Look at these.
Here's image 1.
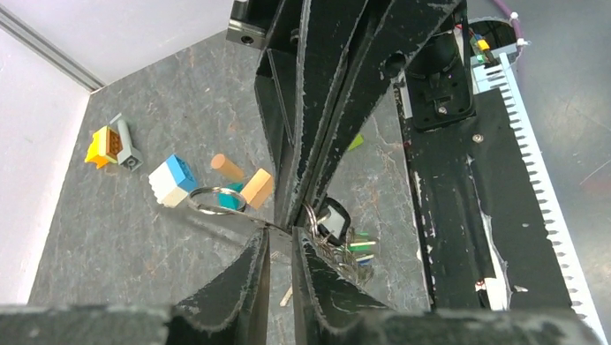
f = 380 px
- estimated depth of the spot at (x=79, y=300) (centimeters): 60.3
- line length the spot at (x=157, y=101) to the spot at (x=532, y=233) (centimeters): 67.7
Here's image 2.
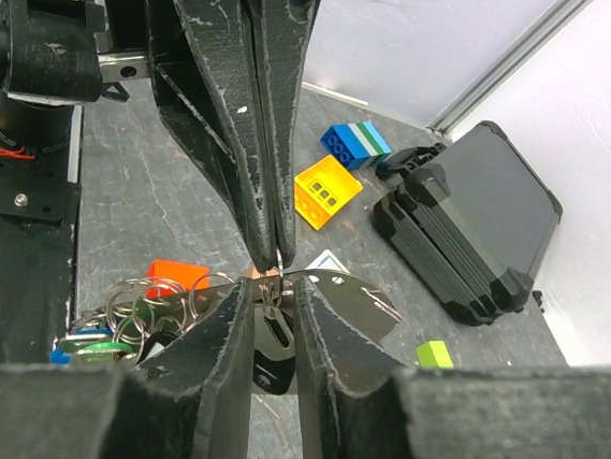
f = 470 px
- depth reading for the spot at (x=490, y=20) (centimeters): 82.6
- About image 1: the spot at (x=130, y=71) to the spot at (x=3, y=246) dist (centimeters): 47.4
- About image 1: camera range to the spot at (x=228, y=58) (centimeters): 72.2
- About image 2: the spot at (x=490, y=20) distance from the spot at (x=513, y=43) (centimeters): 8.2
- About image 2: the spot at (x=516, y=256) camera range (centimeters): 60.8
